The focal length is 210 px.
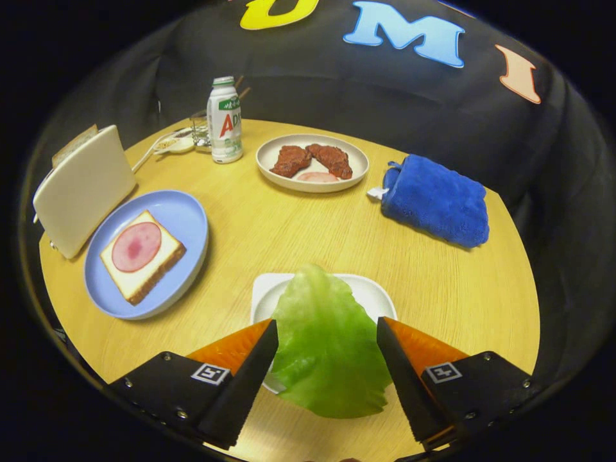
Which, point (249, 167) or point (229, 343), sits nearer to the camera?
point (229, 343)

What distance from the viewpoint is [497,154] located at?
1.226 feet

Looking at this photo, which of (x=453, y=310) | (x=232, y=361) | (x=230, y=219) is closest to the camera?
(x=232, y=361)

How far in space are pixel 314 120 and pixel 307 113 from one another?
1.82 inches

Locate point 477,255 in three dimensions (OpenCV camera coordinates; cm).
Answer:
(29.4, 4.6, 28.0)

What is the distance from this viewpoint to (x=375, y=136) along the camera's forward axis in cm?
57.3

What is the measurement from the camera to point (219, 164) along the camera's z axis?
1.401 feet

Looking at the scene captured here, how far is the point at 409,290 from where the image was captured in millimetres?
238

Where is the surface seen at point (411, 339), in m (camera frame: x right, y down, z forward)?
(0.058, 0.071, 0.094)

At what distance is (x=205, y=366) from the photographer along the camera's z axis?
6.2 cm

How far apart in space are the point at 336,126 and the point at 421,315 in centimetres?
66.0

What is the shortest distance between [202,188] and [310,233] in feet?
0.77

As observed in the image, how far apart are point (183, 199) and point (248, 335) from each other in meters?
0.28

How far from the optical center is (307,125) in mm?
662

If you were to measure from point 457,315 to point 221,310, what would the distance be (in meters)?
0.30

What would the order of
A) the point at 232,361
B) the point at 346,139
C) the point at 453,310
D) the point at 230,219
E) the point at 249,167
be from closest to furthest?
the point at 232,361
the point at 453,310
the point at 230,219
the point at 249,167
the point at 346,139

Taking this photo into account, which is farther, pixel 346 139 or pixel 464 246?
pixel 346 139

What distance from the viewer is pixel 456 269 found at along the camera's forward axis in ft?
0.87

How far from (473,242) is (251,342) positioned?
1.194 ft

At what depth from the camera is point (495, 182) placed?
1.408 ft

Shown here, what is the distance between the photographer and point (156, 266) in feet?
0.69

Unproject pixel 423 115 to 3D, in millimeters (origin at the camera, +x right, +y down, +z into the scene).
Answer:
(317, -388, 448)

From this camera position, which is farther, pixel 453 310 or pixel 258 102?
pixel 258 102
